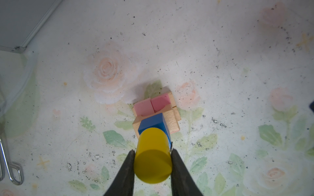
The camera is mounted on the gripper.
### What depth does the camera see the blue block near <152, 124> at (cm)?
12.0 centimeters

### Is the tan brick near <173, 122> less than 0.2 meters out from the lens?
yes

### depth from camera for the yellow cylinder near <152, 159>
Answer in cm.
8.0 centimeters

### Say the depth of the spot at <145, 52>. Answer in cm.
19.2 centimeters

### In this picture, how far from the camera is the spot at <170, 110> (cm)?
14.4 centimeters

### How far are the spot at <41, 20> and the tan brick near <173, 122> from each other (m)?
0.267 meters

